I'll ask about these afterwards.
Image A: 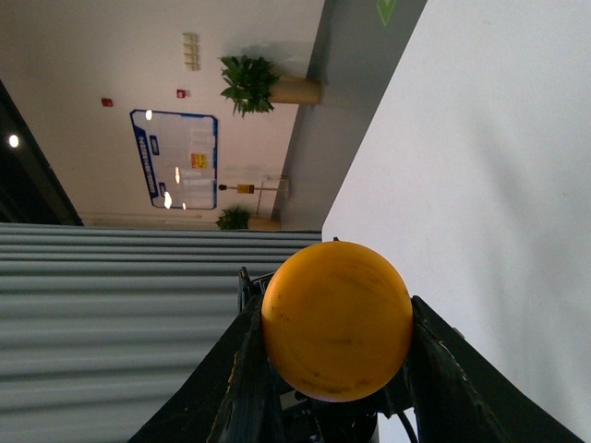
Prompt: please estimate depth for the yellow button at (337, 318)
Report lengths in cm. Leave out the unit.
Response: 8.6

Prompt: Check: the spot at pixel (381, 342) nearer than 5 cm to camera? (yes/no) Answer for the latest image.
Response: No

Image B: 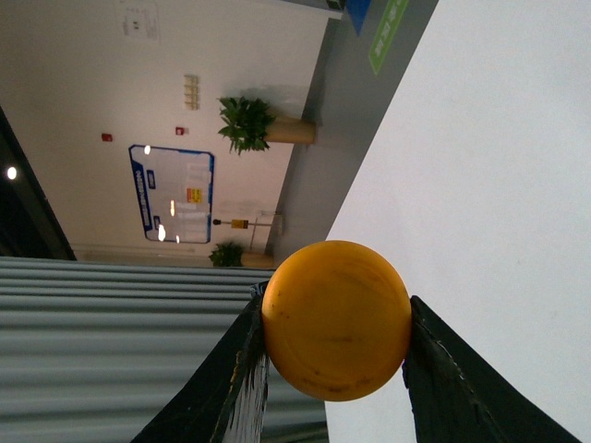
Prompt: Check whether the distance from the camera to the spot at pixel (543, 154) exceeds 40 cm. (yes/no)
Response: No

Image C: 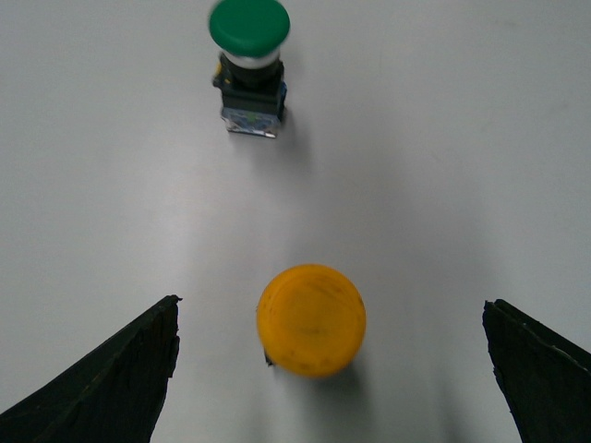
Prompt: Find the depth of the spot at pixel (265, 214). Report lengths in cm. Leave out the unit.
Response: 21.3

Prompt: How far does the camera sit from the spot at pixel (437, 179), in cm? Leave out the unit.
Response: 22.9

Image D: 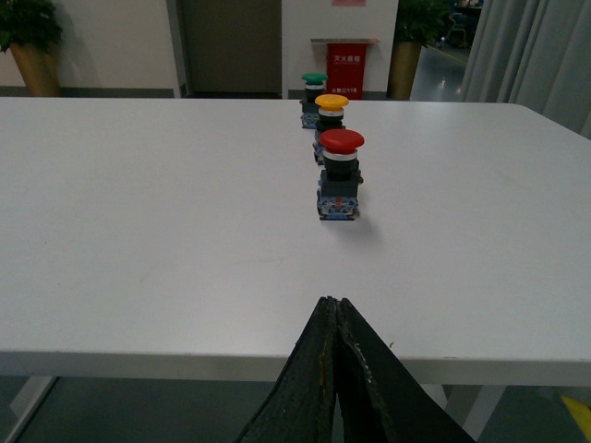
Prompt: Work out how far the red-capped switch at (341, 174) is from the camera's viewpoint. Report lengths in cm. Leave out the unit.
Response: 31.9

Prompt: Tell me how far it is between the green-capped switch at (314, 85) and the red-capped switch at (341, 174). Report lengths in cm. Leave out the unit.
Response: 27.3

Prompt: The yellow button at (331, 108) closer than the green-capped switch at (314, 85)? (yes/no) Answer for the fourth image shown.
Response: Yes

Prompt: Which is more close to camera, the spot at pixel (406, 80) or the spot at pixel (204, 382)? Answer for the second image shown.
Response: spot at pixel (204, 382)

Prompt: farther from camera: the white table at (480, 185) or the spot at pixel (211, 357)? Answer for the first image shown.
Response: white table at (480, 185)

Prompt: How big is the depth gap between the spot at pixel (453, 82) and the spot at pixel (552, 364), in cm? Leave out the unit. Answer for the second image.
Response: 13.3

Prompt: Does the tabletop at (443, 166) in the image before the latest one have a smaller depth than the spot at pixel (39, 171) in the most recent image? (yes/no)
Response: Yes

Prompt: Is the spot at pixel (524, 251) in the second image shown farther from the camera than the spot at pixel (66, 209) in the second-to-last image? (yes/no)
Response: Yes

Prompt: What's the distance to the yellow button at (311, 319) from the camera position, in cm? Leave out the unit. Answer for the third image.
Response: 12.0

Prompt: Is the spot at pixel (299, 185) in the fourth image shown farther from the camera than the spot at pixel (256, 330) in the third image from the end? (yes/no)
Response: Yes

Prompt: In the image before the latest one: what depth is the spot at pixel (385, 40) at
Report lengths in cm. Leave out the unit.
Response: 26.7

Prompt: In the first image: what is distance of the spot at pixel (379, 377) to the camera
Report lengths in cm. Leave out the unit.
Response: 8.4

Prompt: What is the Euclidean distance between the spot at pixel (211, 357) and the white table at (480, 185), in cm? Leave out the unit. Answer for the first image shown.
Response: 35.9

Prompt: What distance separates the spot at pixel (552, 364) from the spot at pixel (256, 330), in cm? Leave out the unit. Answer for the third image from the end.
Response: 28.3

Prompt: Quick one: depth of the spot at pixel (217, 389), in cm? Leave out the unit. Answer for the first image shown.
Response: 6.5

